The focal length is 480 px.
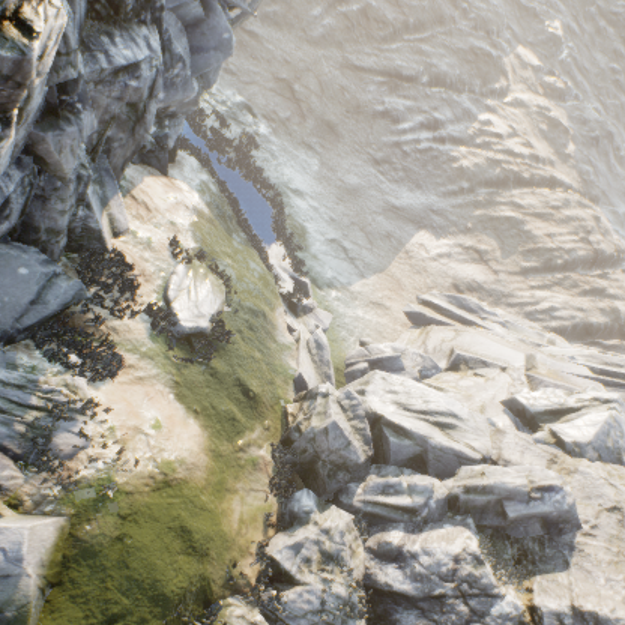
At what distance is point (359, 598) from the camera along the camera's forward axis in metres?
13.1

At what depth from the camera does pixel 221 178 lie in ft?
87.9

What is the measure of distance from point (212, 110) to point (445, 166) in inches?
812

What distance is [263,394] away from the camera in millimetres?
17708

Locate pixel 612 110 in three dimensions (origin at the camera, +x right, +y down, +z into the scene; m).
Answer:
(43.62, -28.86, 70.71)

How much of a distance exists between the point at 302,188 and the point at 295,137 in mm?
4356

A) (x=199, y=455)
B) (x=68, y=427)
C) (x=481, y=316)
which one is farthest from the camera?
(x=481, y=316)

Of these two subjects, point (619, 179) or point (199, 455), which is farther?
point (619, 179)

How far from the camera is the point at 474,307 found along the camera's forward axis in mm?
33331

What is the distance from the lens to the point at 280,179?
31.0m

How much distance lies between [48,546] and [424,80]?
153ft

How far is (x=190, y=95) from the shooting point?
1838cm

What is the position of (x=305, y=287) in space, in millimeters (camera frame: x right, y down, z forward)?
(-264, -1163, 25569)

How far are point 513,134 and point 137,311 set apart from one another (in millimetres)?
46619

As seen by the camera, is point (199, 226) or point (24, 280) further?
point (199, 226)

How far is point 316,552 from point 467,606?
474 centimetres

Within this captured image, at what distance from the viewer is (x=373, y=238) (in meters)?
33.8

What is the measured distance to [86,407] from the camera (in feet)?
35.5

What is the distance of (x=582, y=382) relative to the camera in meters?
25.4

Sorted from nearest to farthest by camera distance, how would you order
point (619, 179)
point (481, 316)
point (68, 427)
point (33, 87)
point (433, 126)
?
point (33, 87) → point (68, 427) → point (481, 316) → point (433, 126) → point (619, 179)

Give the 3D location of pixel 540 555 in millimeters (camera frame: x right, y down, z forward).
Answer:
(7518, 8004, 14575)

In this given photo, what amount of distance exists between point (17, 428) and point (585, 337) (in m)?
40.1

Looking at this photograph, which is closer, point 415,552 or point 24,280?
point 24,280
